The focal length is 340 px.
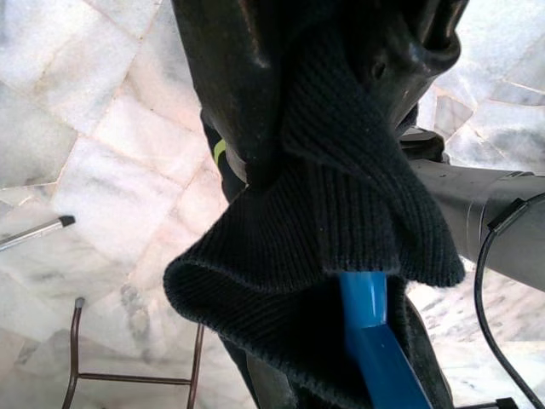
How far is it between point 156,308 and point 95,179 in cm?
46.4

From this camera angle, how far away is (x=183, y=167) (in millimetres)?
877

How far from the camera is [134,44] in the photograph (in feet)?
2.42

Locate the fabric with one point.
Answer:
(341, 221)

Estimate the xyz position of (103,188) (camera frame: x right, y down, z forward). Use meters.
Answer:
(-0.441, -0.055, 0.889)

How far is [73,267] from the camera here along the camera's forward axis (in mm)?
1014

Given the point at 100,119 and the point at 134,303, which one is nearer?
the point at 100,119

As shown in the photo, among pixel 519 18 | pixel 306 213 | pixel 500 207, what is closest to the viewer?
pixel 306 213

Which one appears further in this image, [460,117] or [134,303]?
[134,303]

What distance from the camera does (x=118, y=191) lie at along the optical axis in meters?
0.90

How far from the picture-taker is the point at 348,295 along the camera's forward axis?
7.1 centimetres

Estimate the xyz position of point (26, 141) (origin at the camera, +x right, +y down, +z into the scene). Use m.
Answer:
(-0.600, -0.166, 0.830)

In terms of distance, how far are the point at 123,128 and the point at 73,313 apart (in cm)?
62.2

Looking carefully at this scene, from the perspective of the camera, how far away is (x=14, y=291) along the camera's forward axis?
1.06 metres

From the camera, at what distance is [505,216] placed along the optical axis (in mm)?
232

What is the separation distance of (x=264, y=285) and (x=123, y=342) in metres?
1.29

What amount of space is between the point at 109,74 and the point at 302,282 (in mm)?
849

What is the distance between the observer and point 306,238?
66 millimetres
